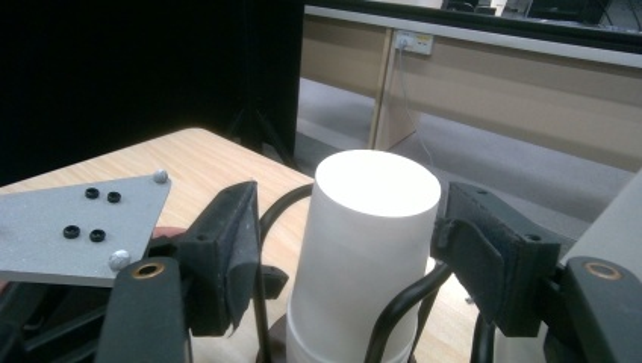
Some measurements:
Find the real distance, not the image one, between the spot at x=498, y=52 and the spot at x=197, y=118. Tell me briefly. Best guess: 125.8 centimeters.
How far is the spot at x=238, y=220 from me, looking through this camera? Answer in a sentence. The spot at x=238, y=220 sits about 7.9 centimeters away.
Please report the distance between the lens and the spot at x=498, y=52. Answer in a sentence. I'd say 131.2 centimeters.
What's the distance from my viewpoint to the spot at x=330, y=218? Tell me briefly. About 11.9 centimeters.
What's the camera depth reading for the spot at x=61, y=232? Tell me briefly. 10.9 centimeters from the camera.
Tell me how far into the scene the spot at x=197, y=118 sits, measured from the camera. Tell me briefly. Roughly 137.7 centimeters.
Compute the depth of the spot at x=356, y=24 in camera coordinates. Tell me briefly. Estimated at 168.2 centimeters.
